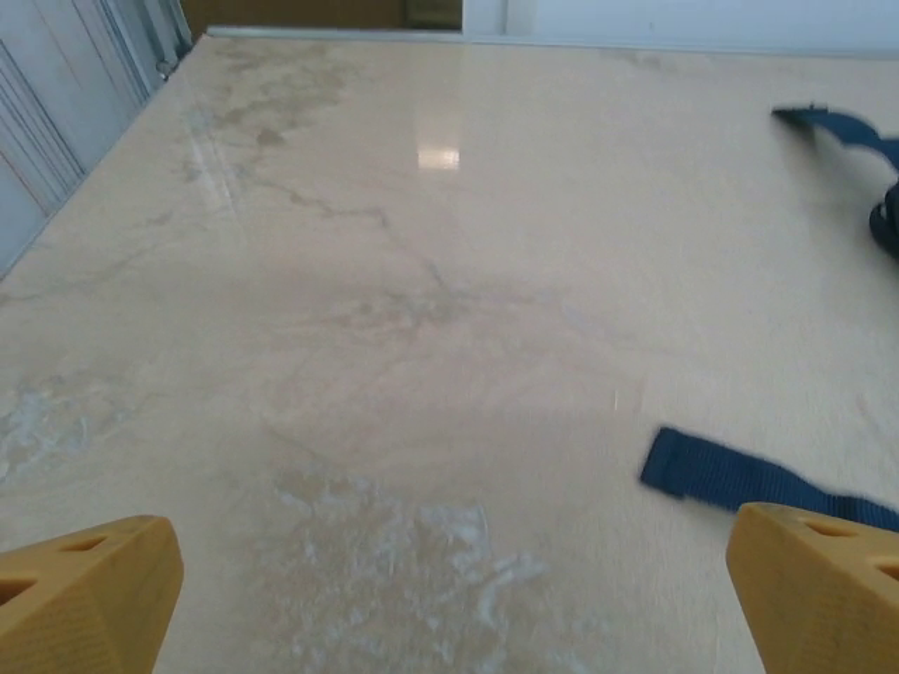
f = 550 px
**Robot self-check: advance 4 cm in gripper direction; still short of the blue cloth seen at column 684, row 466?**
Yes

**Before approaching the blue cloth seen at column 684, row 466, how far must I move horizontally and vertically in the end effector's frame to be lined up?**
Move 8.1 cm to the right and 5.1 cm down.

